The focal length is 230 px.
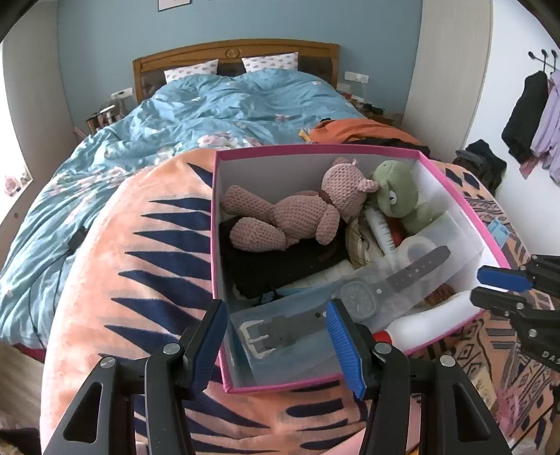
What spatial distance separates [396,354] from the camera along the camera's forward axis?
0.066 m

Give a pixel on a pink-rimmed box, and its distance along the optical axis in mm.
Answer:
[216,214], 202 mm

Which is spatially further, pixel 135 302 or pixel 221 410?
pixel 135 302

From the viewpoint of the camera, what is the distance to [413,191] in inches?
9.42

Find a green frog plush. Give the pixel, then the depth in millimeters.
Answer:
(395, 195), 236 millimeters

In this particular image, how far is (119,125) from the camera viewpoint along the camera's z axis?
104.9 cm

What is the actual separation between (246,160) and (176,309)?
7.63 inches

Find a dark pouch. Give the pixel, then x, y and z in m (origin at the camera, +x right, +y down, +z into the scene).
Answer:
(272, 266), at (-0.007, 0.040, 0.230)

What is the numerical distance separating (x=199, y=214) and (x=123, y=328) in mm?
200

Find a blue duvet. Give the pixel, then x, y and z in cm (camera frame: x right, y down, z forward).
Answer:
[201,110], at (-40.4, -62.0, 103.8)

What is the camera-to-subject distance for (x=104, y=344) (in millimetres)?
186

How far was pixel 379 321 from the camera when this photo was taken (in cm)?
19.0

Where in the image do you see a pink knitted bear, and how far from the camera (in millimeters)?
(295, 210), 252 millimeters

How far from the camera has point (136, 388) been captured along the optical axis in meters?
0.054

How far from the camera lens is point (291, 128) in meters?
0.929

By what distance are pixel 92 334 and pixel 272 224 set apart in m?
0.270

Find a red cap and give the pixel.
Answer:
(383, 337)

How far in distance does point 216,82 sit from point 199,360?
1783 millimetres

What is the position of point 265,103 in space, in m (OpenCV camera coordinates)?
(-0.075, -0.686, 1.134)

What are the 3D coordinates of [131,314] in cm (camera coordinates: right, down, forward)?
(-17.9, 10.0, 21.9)

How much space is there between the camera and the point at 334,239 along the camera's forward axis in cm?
27.5

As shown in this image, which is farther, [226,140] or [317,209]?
[226,140]

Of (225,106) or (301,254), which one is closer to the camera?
(301,254)
